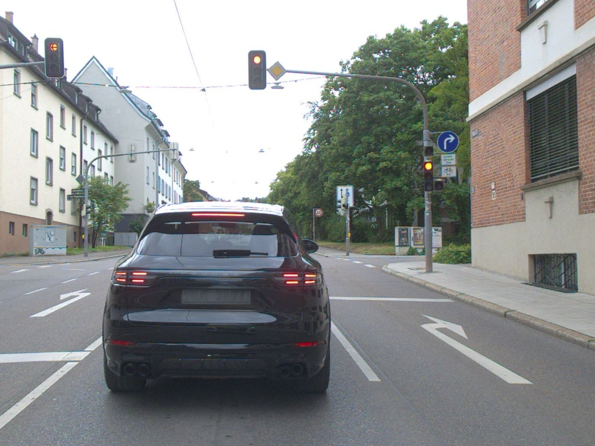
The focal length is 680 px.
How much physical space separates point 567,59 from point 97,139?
2027 inches

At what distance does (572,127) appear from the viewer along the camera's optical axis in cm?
1450

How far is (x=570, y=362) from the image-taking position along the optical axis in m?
7.85

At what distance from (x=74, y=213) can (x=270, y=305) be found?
4897cm

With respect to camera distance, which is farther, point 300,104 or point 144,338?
point 300,104

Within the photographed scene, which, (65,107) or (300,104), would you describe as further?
(300,104)

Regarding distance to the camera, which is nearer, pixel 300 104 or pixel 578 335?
pixel 578 335

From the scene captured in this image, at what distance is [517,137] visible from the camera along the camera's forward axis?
663 inches

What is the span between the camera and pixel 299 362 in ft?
17.3

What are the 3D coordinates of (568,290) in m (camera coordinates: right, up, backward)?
(5.46, -1.30, -13.91)

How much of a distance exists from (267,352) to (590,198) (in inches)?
400

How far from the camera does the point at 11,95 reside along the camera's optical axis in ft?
124

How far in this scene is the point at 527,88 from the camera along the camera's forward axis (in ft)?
53.1

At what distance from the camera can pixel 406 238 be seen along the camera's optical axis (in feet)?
121

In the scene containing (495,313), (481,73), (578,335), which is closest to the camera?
(578,335)

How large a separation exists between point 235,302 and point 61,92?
4515 centimetres

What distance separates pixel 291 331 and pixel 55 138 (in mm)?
44924

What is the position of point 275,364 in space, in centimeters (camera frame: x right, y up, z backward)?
(-18, -106, -532)

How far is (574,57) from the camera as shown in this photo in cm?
1387

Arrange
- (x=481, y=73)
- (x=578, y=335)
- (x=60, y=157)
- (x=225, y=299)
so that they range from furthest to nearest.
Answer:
(x=60, y=157)
(x=481, y=73)
(x=578, y=335)
(x=225, y=299)

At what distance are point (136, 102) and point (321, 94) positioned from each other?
97.4ft

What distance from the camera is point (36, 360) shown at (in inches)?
288

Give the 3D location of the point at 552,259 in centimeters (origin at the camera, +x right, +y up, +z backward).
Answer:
(574, -78, -1550)
